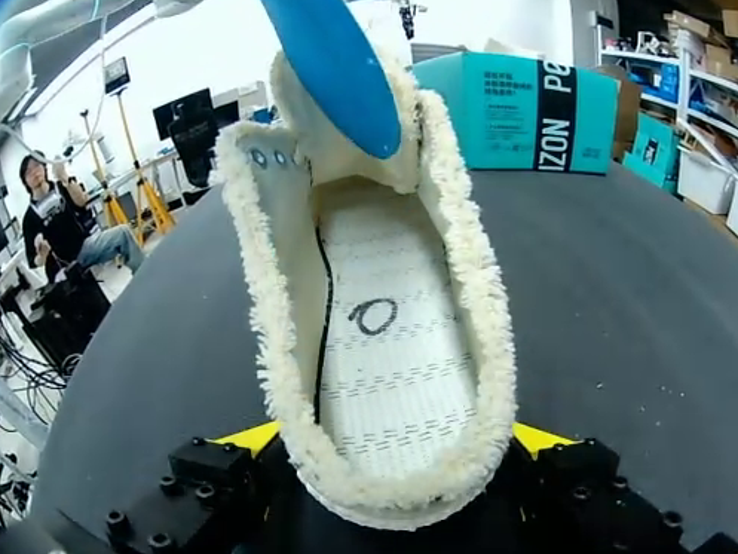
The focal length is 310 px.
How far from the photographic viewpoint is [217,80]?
2496 mm

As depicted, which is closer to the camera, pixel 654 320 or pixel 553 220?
pixel 654 320

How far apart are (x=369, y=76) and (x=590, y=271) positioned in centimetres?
18.2

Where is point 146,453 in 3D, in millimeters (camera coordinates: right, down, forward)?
(-109, 80, 103)

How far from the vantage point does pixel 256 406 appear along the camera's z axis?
0.405ft

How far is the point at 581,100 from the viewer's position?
0.902 feet

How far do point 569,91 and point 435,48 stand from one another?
2805mm

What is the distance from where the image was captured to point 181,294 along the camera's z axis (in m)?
0.21

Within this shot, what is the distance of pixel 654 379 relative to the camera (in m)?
0.10

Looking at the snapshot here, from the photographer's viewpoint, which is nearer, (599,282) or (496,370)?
(496,370)

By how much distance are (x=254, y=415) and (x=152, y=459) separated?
0.199 ft

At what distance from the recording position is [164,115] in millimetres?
2139

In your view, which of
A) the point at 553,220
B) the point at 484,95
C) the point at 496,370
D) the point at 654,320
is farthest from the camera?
the point at 484,95

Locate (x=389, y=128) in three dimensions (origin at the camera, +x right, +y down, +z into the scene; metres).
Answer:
(0.005, -0.039, 0.074)

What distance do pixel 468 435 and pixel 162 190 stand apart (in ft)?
13.11

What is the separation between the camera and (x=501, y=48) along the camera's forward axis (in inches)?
89.88

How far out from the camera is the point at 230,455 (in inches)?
2.65

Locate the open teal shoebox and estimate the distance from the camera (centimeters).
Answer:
(533,106), 28.8 centimeters
